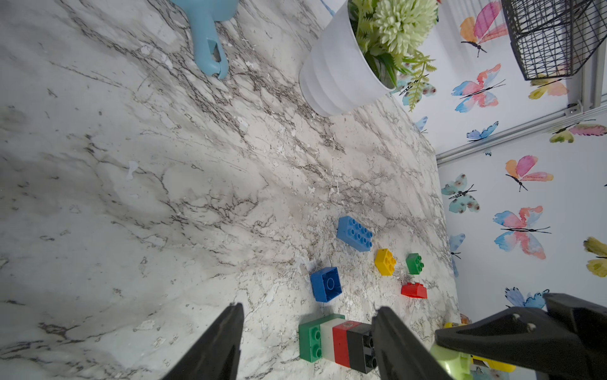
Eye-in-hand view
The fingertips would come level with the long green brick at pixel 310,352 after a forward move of 7 centimetres.
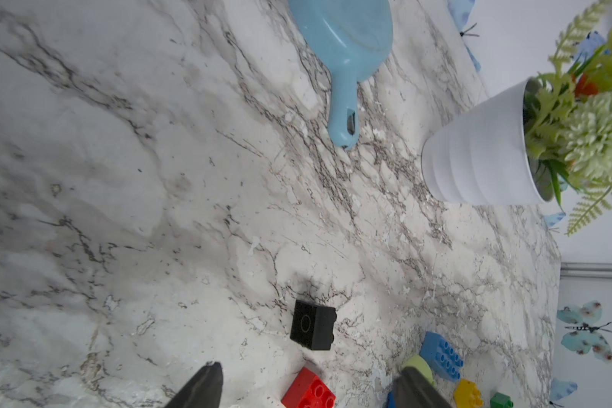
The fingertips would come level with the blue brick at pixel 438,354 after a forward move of 15 centimetres.
